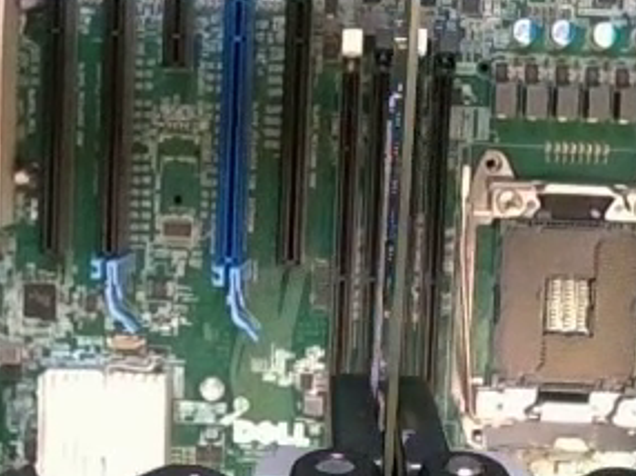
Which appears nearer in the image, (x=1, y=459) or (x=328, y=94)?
(x=328, y=94)

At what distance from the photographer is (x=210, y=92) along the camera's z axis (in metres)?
0.298

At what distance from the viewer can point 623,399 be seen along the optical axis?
1.005 feet

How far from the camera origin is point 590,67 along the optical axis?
0.292m

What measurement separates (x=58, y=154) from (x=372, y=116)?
0.106 meters

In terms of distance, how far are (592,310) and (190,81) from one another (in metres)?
0.159

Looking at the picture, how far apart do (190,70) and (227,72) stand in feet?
0.054

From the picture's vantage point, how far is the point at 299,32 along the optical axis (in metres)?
0.287

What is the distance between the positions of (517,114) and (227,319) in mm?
121

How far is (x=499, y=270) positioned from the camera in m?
0.302

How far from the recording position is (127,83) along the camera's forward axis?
0.291 meters

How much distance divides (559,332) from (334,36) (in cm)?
12.7

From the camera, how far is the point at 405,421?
139 mm

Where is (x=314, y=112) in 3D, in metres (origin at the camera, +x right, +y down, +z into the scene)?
(-0.001, -0.043, 0.297)

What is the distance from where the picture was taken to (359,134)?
0.971ft

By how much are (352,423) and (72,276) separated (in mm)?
194

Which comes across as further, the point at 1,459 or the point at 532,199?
the point at 1,459

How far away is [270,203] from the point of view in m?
0.302

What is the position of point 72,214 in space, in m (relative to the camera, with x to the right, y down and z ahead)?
(-0.085, -0.008, 0.304)

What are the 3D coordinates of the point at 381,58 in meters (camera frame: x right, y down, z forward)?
(0.021, -0.060, 0.287)
